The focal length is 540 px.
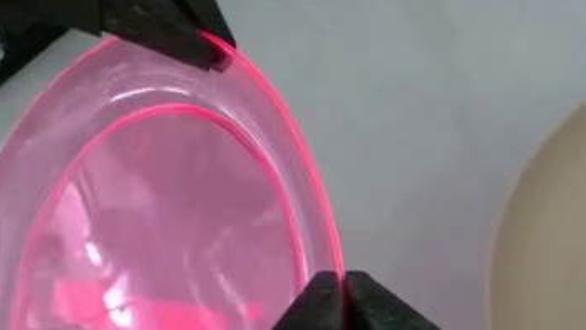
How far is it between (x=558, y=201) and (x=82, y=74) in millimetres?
173

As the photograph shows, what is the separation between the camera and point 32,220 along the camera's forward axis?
7.00 inches

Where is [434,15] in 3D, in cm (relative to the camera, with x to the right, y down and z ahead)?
(7.9, -8.3, 31.0)

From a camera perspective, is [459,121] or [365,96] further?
[365,96]

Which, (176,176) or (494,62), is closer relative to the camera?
(176,176)

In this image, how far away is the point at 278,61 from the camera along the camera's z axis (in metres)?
0.349

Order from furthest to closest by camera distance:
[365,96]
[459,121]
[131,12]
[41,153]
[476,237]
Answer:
[365,96] → [459,121] → [476,237] → [41,153] → [131,12]

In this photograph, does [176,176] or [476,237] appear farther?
[476,237]

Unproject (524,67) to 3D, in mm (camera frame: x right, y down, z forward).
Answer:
(110, -46, 262)

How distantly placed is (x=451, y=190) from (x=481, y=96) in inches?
2.09

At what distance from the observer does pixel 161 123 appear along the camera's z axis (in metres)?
0.160

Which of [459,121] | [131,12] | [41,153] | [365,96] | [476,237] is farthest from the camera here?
[365,96]

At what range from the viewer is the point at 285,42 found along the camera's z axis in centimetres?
35.8

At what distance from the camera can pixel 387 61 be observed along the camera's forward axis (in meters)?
0.305

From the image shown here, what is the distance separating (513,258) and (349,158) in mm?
103

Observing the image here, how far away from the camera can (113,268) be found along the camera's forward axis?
16.5 cm

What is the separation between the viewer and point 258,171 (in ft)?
0.468

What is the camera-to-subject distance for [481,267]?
0.704 ft

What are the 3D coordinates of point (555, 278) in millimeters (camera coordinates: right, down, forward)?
(96, 42, 195)

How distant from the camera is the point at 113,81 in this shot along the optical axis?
167 millimetres

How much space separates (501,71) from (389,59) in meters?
0.063

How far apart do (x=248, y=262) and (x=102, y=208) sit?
0.056 metres

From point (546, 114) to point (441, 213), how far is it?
65 millimetres
